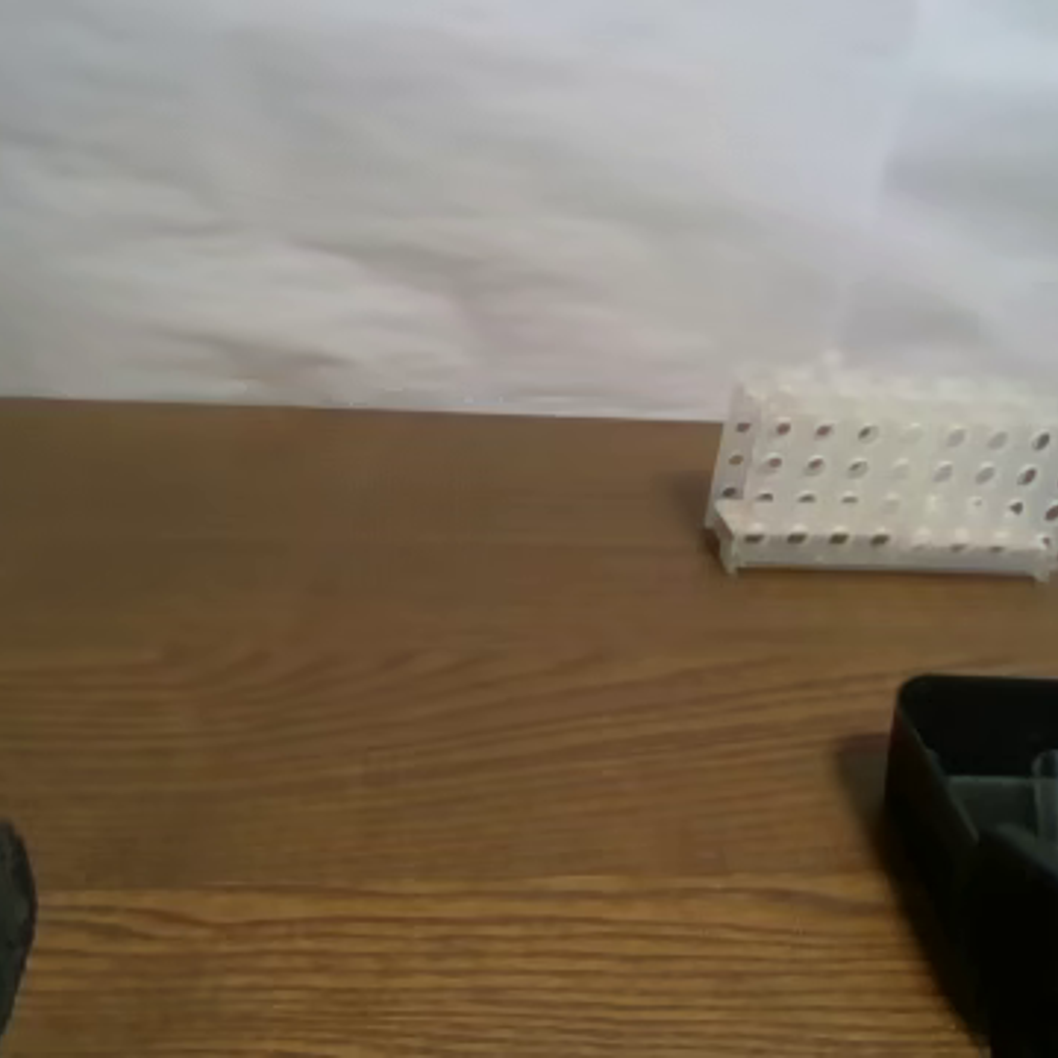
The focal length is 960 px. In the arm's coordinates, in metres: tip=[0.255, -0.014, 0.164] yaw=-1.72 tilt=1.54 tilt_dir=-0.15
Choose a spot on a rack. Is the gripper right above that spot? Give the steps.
Rack: pixel (906, 477)
Going straight down, the gripper lands: below the picture
Offset right in the picture ≈ 0.192 m
Offset up in the picture ≈ 0.376 m
Picture right, in the arm's axes = (cos(yaw), sin(yaw)) = (cos(-1.72), sin(-1.72)) = (-0.149, -0.989)
Picture up, in the arm's axes = (-sin(yaw), cos(yaw)) = (0.989, -0.149)
Move = offset right × picture right + offset up × picture up = 0.192 × (-0.149, -0.989) + 0.376 × (0.989, -0.149) = (0.343, -0.246) m
Goal = tip + move = (0.255, -0.014) + (0.343, -0.246) = (0.598, -0.260) m
Length of the move = √(0.343² + (-0.246)²) = 0.422 m
Lined up (within 0.02 m)? 0.422 ≥ 0.02, so no
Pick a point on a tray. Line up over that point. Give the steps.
Tray: pixel (950, 839)
Going straight down, the gripper lands: below the picture
Offset right in the picture ≈ 0.144 m
Offset up in the picture ≈ 0.156 m
Picture right, in the arm's axes = (cos(yaw), sin(yaw)) = (cos(-1.72), sin(-1.72)) = (-0.149, -0.989)
Picture up, in the arm's axes = (-sin(yaw), cos(yaw)) = (0.989, -0.149)
Move = offset right × picture right + offset up × picture up = 0.144 × (-0.149, -0.989) + 0.156 × (0.989, -0.149) = (0.133, -0.166) m
Goal = tip + move = (0.255, -0.014) + (0.133, -0.166) = (0.388, -0.180) m
Length of the move = √(0.133² + (-0.166)²) = 0.213 m
Lined up before moving (within 0.02 m)? 0.213 ≥ 0.02, so no
